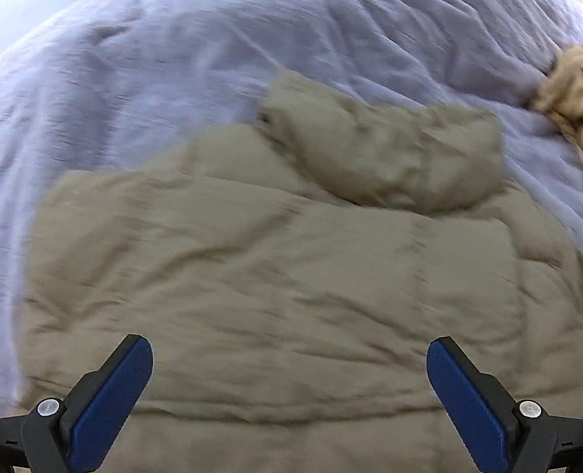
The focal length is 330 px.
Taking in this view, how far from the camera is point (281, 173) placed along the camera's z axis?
0.246 metres

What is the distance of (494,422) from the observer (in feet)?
0.192

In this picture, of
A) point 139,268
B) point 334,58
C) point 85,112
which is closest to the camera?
point 139,268

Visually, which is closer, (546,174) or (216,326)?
(216,326)

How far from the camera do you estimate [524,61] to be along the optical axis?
0.405 metres

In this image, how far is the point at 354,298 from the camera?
19.9 cm

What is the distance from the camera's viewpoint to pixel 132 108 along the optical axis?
1.045 feet

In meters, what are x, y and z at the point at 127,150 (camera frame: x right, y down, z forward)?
(-0.162, -0.086, 0.288)

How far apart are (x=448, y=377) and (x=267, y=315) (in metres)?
0.120

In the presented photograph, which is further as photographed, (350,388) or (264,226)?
(264,226)

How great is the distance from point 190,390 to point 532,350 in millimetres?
246

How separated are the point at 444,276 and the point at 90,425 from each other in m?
0.221

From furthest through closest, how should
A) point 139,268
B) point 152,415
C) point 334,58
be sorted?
1. point 334,58
2. point 139,268
3. point 152,415

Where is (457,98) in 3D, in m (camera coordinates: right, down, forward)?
(0.250, -0.208, 0.418)

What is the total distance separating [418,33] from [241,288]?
485 mm

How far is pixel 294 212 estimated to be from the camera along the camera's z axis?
0.228m

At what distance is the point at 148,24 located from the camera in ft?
1.221

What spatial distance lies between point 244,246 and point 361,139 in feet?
0.418

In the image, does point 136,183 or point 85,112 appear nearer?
point 136,183

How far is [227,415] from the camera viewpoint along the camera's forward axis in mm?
160

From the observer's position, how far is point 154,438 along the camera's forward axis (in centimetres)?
14.8

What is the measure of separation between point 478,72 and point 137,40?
0.522 m

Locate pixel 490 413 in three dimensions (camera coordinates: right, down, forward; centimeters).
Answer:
(4.9, 4.3, 6.2)
